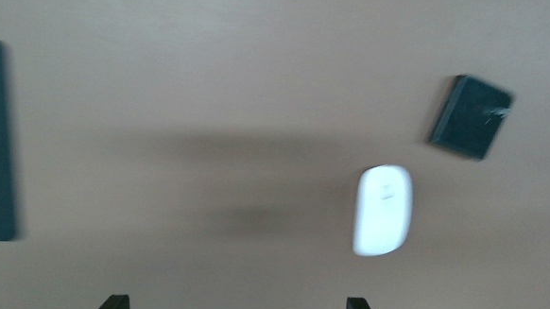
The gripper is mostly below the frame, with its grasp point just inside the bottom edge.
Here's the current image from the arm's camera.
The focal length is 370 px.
In the left-right direction, how far is the white mouse from the fingers (centimetres)? Round it. Leave out the unit. Count right as positive.
Answer: 15
After going 10cm forward, am I still short of the white mouse?
Answer: yes
